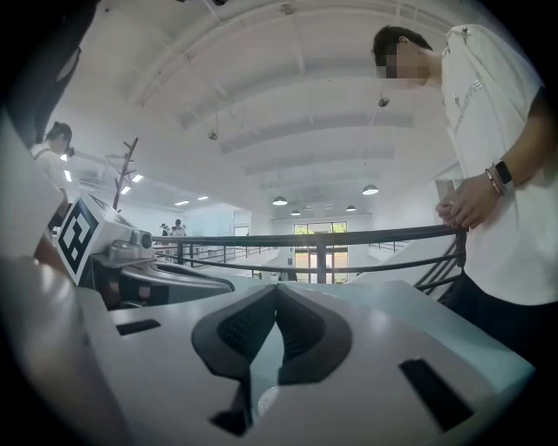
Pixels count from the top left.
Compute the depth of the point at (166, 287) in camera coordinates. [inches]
Roughly 3.0 in.
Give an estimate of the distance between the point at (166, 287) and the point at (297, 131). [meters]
Roughly 3.763 m.
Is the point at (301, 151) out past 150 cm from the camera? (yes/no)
Yes.
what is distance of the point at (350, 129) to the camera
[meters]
Roughly 2.726 m.
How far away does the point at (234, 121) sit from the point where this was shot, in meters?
Roughly 2.546 m.
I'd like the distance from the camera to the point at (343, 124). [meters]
Roughly 2.620 m.
